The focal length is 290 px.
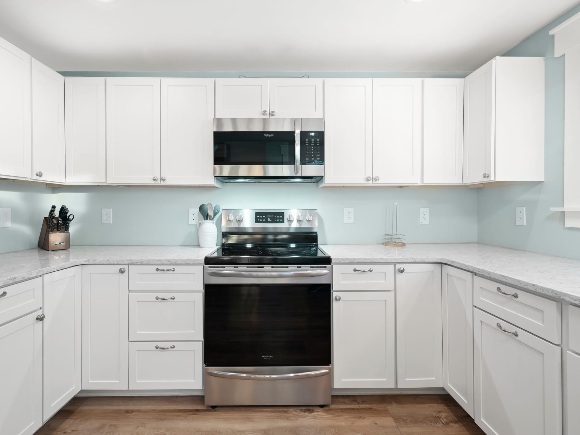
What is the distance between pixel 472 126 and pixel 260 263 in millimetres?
1780

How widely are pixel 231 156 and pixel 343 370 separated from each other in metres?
1.64

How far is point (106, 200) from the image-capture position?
2.40 metres

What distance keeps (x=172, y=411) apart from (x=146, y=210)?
4.93 feet

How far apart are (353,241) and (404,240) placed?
45 cm

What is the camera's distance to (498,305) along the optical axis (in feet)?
4.78

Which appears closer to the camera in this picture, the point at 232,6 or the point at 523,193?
the point at 232,6

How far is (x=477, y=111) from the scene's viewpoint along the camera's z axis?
208 centimetres

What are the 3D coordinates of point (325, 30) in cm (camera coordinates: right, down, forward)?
(23, -121, 189)

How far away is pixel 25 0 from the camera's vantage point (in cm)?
154

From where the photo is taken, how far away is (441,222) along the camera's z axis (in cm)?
258

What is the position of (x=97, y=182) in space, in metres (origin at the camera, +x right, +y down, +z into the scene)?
(-1.44, -0.26, 2.10)

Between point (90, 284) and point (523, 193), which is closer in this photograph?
point (90, 284)

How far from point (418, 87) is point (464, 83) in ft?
1.11

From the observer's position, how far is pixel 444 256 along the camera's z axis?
194 cm

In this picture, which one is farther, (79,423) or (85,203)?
(85,203)

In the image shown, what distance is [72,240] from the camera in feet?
7.79

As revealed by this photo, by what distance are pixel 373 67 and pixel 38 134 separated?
250cm

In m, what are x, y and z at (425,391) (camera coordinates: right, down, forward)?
(0.92, 1.19, 2.03)

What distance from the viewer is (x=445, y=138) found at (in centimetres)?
224

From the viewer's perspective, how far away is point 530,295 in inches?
49.8
